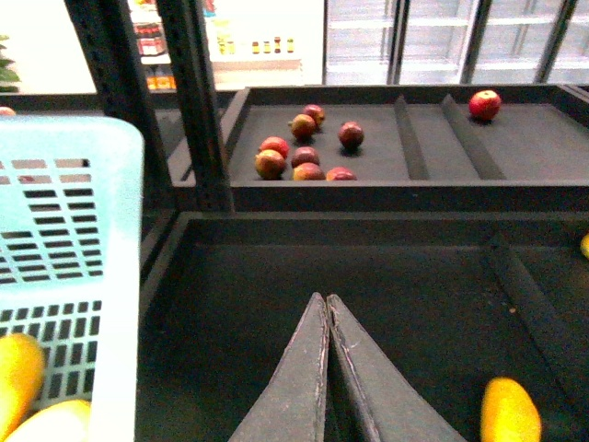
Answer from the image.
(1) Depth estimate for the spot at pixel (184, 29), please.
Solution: about 61.0 cm
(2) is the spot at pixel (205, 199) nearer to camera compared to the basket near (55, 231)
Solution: nope
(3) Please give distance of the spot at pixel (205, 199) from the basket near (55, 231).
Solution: about 48.8 cm
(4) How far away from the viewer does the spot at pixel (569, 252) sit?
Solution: about 76.2 cm
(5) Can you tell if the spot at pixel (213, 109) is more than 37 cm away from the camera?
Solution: yep
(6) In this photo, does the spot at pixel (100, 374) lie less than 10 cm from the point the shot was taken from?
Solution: nope
